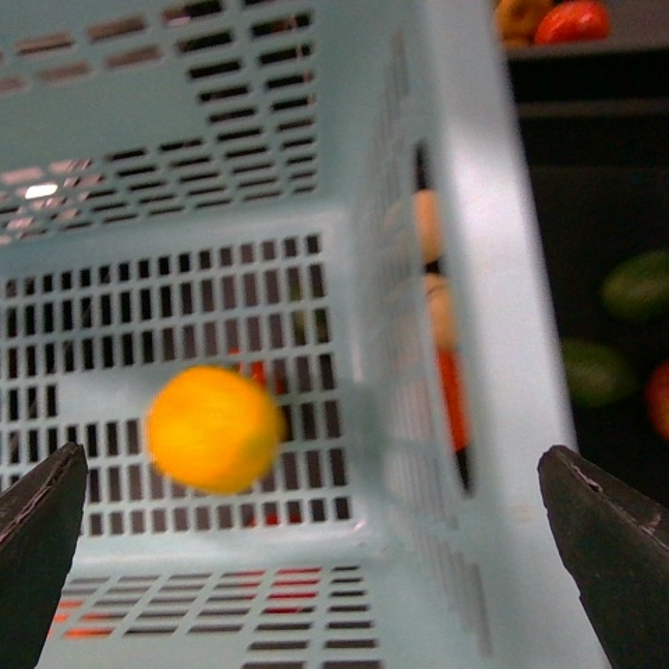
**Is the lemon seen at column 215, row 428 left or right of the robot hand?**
left

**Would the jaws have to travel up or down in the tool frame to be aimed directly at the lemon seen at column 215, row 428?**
down

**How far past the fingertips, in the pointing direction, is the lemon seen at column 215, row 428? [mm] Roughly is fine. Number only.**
146

